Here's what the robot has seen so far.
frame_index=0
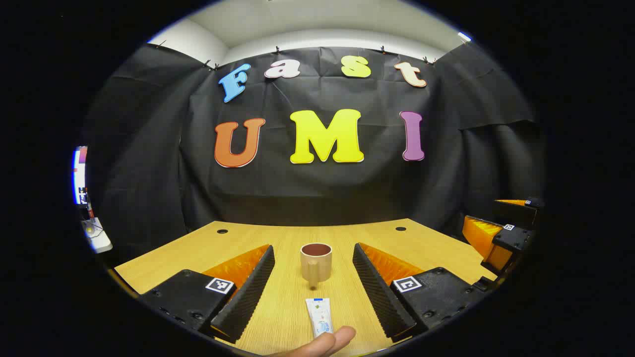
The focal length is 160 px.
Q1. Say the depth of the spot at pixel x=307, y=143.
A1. 27.6 inches

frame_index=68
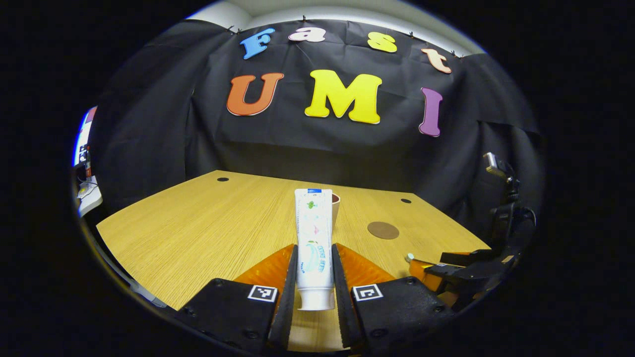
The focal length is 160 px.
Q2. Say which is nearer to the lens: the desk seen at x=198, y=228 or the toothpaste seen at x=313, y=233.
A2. the toothpaste

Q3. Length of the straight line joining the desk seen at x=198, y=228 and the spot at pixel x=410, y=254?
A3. 18.6 inches

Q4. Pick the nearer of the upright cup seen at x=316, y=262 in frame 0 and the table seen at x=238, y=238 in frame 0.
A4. the upright cup

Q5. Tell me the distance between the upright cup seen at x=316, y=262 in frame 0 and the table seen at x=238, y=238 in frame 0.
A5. 15.7 inches

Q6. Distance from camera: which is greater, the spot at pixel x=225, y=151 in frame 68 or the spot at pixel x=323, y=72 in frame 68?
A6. the spot at pixel x=225, y=151 in frame 68

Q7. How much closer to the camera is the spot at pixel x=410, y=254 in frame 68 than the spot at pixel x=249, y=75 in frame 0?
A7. 17.2 inches

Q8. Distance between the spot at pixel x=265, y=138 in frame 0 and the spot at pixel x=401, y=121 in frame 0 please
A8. 28.0 inches

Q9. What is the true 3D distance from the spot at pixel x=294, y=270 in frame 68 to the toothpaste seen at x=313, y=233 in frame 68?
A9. 1.6 inches

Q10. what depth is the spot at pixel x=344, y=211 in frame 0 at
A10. 28.2 inches

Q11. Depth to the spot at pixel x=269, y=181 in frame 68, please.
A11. 26.5 inches

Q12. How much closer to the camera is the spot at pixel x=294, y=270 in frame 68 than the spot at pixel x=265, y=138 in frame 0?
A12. 23.9 inches

